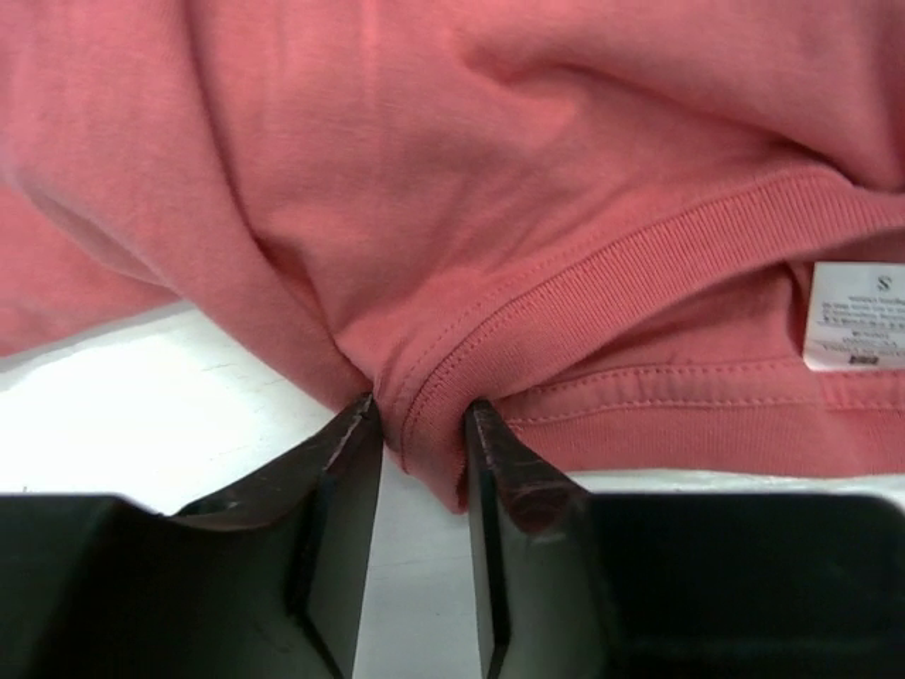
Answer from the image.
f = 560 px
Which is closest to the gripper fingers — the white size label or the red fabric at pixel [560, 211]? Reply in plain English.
The red fabric is closer.
